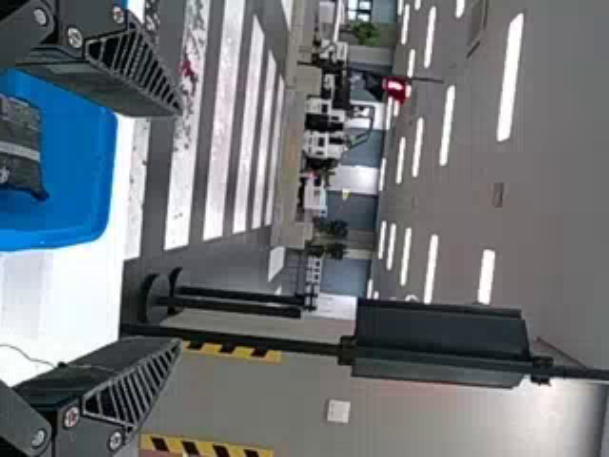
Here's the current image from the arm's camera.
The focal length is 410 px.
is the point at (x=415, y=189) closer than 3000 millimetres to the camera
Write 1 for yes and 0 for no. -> 0
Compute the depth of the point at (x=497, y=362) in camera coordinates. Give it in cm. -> 155.1
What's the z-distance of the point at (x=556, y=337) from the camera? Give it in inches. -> 110.1
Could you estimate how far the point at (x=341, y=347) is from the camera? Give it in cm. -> 159.3
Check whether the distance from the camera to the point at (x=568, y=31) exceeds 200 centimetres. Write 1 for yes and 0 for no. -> 1
